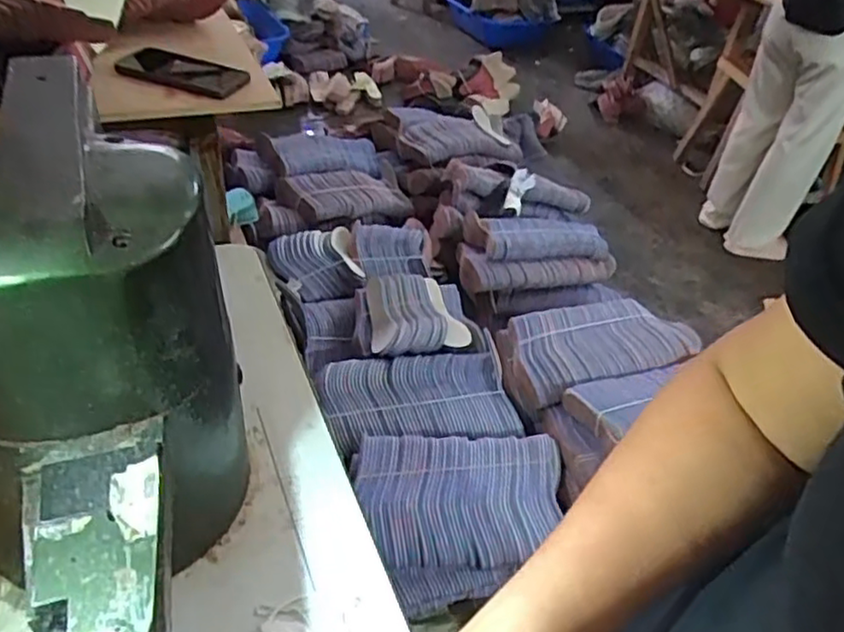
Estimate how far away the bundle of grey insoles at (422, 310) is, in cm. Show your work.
Endpoints: (356, 330), (471, 330)
Real size ≈ 26.8 cm
Size in pixels = 471 - 356 = 115 px
Focal length ≈ 680 px
Depth = focal length * real size / size in pixels = 680 * 26.8 / 115 = 158.5 cm
